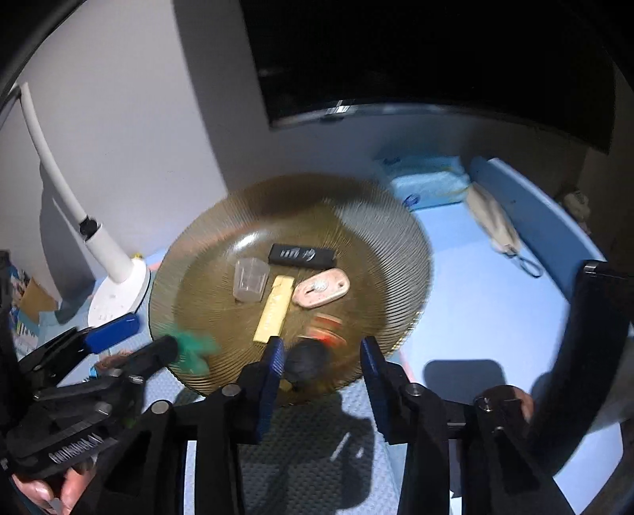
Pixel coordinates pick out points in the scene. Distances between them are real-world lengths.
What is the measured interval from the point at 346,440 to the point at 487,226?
33.7cm

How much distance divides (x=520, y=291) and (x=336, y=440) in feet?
0.876

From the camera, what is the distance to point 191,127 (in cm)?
25.1

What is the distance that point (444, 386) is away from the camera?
0.183 meters

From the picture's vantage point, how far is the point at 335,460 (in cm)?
15.5

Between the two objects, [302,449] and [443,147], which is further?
[443,147]

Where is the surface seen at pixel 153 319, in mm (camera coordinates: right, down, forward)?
(-154, 37, 187)

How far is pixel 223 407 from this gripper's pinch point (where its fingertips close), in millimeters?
71

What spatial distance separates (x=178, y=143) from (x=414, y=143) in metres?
0.368

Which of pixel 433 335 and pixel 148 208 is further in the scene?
pixel 148 208

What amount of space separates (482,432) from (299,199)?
30.5 cm

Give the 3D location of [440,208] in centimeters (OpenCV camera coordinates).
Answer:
(19.1, -11.2, 33.9)

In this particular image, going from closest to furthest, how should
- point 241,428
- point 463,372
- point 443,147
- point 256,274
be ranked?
point 241,428, point 463,372, point 256,274, point 443,147

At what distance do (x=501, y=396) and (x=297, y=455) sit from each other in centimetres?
18.6

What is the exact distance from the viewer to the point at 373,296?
0.242m

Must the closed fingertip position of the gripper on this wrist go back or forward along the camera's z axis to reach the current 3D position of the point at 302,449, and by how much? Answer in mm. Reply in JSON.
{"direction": "forward", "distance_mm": 36}

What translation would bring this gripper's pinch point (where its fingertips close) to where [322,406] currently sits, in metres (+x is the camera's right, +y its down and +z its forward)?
(0.001, 0.071, 0.057)

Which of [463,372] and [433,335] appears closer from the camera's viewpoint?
[463,372]

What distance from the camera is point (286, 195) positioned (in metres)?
0.303

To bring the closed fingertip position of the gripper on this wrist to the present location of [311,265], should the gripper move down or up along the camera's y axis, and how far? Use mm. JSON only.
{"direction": "up", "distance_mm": 52}

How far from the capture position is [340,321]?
0.231 meters

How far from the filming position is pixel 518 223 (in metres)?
0.274

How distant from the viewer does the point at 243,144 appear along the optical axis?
0.964ft

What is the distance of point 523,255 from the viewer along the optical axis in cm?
25.5

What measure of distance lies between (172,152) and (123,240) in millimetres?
197

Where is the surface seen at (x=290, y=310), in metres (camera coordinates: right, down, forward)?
(-0.030, 0.033, 0.251)

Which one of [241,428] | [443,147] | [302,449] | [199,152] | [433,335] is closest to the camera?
[241,428]
